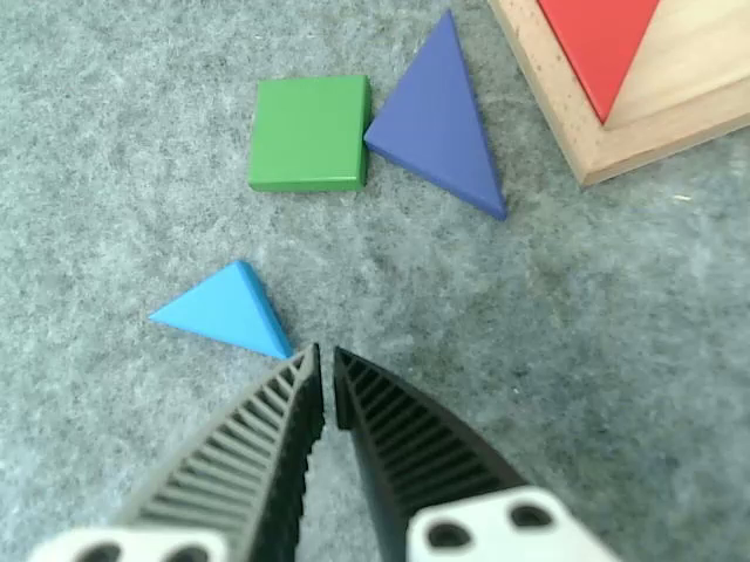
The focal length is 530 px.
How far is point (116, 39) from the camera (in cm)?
19.0
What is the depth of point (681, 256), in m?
0.139
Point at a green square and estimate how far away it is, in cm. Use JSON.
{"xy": [307, 131], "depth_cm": 16.1}
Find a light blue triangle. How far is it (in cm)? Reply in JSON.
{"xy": [224, 309], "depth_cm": 15.0}
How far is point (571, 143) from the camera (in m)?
0.143
